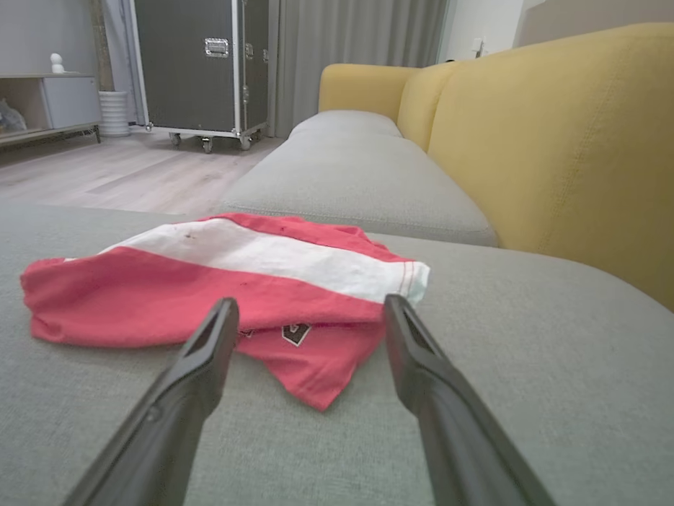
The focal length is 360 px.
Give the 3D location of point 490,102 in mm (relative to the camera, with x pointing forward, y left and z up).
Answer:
(931, -376, 368)

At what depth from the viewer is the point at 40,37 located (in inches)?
95.92

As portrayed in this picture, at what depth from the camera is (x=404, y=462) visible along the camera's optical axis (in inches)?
7.31

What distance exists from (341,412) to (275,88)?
377.6 centimetres

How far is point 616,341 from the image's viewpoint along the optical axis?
1.036 ft

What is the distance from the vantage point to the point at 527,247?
660 mm

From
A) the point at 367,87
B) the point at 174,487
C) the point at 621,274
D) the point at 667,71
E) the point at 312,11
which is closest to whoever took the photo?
the point at 174,487

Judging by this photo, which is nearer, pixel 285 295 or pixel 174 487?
pixel 174 487

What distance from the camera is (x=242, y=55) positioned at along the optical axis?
2.474 m

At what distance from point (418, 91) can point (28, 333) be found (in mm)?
2098

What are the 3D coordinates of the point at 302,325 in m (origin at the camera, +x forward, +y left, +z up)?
(0.228, 0.023, -0.048)

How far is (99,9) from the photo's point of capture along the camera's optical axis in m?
2.747

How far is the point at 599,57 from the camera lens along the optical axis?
0.564m

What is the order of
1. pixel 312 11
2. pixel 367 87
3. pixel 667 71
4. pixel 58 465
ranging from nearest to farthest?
pixel 58 465
pixel 667 71
pixel 367 87
pixel 312 11

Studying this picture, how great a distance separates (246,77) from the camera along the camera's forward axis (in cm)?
258.9

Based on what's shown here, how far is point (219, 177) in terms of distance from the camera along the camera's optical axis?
2.079m

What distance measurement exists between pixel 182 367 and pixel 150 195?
74.03 inches

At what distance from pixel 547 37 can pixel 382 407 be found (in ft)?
5.386

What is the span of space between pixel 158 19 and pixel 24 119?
111.9 centimetres

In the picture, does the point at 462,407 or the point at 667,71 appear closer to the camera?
the point at 462,407

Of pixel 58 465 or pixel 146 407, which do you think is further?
pixel 58 465

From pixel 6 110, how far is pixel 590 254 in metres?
3.050

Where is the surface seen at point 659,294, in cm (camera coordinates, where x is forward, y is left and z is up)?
(63.5, -55.4, -7.2)
